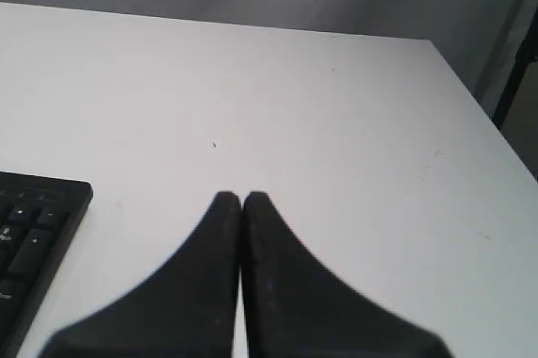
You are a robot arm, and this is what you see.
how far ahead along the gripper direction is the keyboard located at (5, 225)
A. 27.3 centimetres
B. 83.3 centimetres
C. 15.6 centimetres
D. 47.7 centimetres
C
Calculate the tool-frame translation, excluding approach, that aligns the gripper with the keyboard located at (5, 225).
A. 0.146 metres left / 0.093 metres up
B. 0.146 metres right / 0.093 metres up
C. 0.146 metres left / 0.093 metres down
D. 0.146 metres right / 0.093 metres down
C
